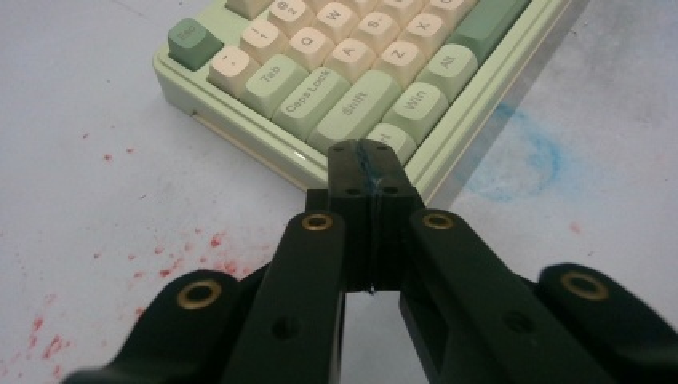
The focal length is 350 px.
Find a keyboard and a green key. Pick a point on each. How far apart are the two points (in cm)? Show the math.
Keyboard: at (303, 76), depth ≈ 14.6 cm
Green key: at (194, 44), depth ≈ 15.1 cm
Difference across the image ≈ 5.1 cm
Depth difference = 15.1 − 14.6 = 0.5 cm
Total distance = √(difference across the image² + depth difference²) = √(5.1² + 0.5²) = 5.1 cm
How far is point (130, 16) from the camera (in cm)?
23.0
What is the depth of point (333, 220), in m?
0.079
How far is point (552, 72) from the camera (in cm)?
16.3
